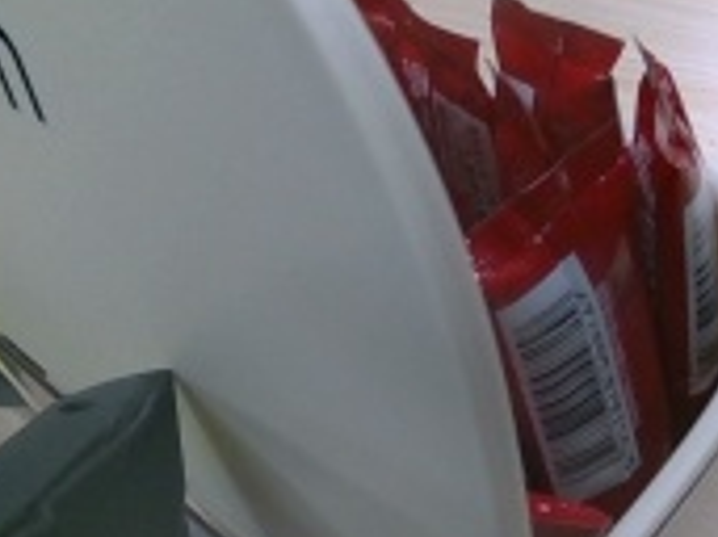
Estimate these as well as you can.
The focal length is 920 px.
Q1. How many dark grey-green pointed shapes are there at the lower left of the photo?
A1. There is one dark grey-green pointed shape.

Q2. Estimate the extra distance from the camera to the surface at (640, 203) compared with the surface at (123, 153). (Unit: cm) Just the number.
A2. 3.1

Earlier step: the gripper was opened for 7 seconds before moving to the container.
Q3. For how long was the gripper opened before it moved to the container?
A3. 7 seconds

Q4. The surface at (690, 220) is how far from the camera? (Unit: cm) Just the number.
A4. 10.0

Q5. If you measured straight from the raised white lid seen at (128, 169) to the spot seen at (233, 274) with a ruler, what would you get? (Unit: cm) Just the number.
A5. 1.2

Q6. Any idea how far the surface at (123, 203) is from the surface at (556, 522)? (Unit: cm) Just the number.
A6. 4.8

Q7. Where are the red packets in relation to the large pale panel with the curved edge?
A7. To the right of it

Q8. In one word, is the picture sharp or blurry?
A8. Blurry

